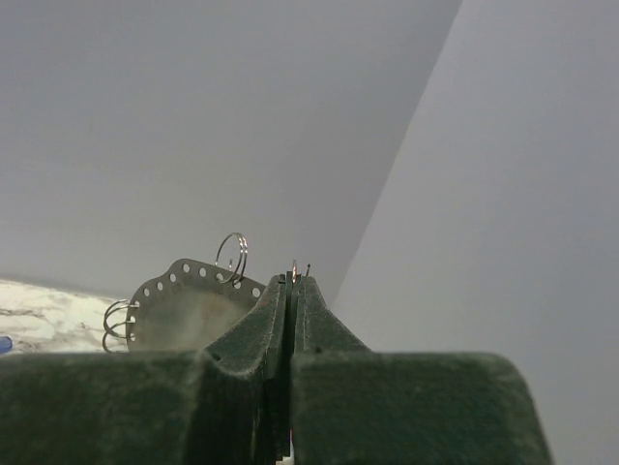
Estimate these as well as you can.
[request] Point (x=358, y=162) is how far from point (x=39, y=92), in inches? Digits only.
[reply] 21.3
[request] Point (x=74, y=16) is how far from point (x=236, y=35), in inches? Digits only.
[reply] 9.2
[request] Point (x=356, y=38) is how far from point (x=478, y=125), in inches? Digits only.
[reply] 10.1
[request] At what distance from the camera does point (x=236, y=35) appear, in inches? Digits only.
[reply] 23.6
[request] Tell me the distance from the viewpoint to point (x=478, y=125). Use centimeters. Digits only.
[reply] 54.8
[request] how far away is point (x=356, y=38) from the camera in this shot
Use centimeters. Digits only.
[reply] 63.8
